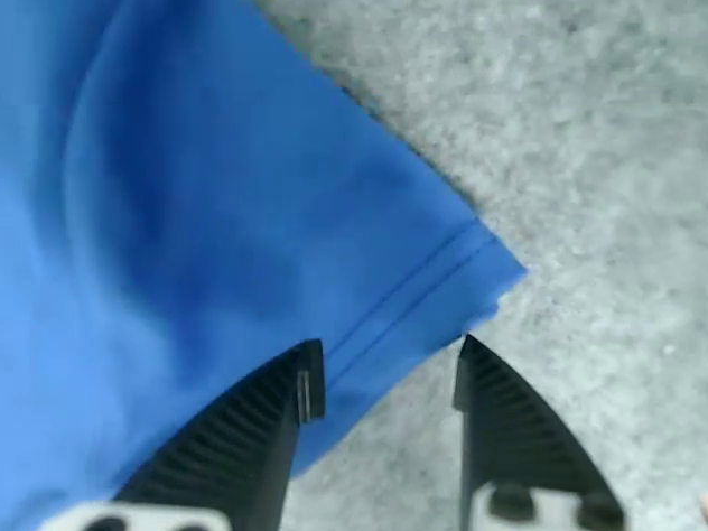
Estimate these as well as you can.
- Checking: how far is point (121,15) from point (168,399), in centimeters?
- 9.6 cm.
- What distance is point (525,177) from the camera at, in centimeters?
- 11.9 cm.
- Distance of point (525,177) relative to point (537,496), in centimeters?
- 7.1 cm.
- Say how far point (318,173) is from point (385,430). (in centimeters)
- 8.5 cm.
